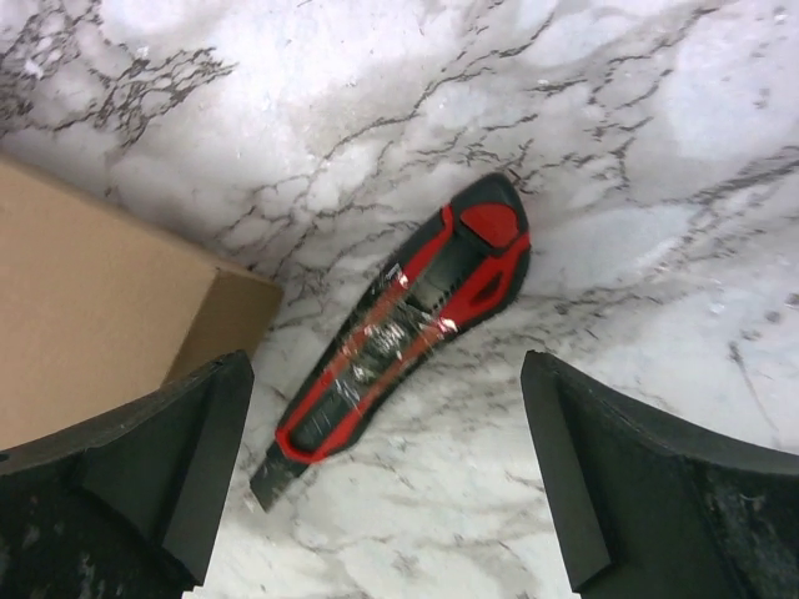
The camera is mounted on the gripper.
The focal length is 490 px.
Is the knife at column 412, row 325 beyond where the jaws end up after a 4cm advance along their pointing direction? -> no
